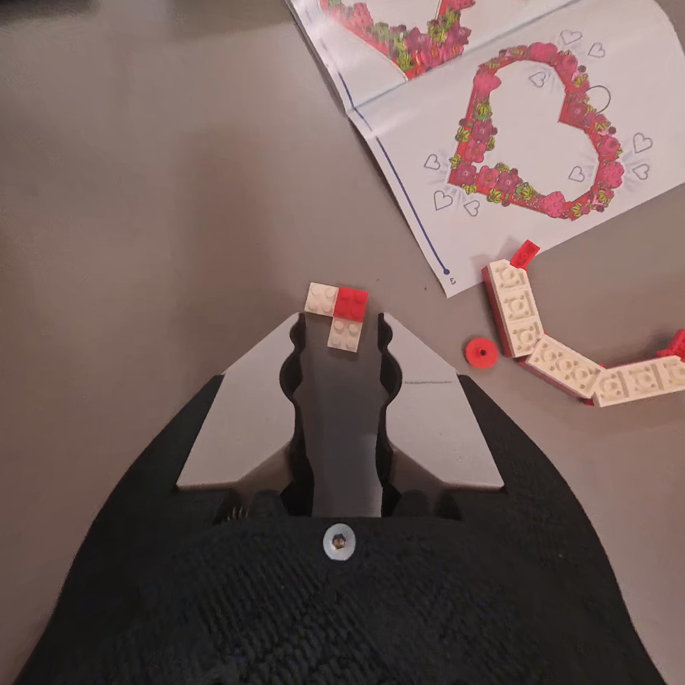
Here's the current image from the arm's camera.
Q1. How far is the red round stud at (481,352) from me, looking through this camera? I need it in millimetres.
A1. approx. 149 mm

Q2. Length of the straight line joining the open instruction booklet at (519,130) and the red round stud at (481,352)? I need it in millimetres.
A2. approx. 125 mm

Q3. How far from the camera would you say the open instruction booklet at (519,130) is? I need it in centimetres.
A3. approx. 15.8 cm

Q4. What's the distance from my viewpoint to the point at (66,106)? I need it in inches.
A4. approx. 7.1 in

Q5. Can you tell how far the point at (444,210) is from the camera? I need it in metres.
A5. approx. 0.158 m

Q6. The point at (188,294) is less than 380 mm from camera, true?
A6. yes

